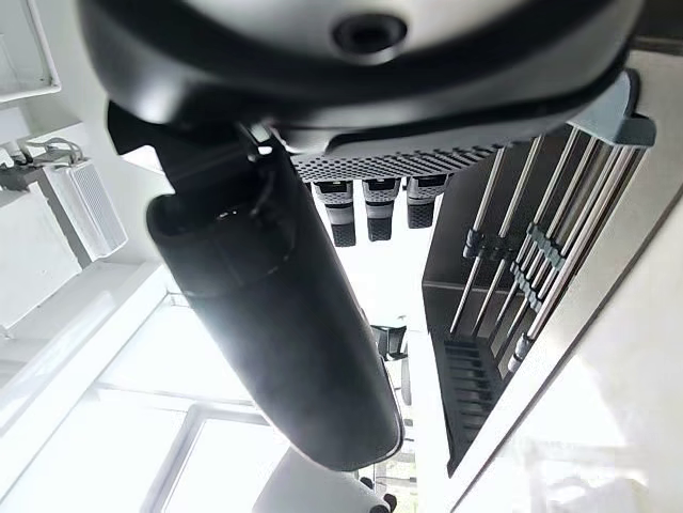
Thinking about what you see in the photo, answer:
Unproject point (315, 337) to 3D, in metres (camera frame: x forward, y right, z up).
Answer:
(0.069, -0.006, -0.015)

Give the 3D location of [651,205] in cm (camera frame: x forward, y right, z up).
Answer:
(14.3, 13.9, 2.7)

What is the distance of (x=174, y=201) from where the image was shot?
0.198 ft

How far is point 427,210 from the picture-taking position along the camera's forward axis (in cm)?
18.0

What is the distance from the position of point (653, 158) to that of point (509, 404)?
182 millimetres

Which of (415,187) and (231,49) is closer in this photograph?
(231,49)

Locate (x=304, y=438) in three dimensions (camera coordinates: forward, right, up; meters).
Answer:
(0.082, -0.009, -0.044)

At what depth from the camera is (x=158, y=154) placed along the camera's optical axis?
0.056 m

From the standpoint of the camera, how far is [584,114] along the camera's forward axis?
0.191 metres

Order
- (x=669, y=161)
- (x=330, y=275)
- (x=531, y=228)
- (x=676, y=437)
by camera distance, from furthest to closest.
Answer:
1. (x=531, y=228)
2. (x=669, y=161)
3. (x=676, y=437)
4. (x=330, y=275)

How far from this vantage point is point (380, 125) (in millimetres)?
57

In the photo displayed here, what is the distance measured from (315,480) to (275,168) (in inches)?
14.32

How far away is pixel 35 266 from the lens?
1696 millimetres

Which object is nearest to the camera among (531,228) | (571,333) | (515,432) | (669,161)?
(669,161)

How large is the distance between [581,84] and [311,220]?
0.165 ft

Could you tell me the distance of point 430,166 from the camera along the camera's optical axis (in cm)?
9.4

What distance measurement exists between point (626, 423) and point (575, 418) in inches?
1.46

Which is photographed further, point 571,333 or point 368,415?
point 571,333

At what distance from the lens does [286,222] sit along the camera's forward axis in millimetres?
61

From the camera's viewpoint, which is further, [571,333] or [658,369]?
[571,333]

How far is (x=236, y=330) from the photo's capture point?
0.067 m

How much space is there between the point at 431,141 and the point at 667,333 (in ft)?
0.455

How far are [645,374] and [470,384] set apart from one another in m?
0.321
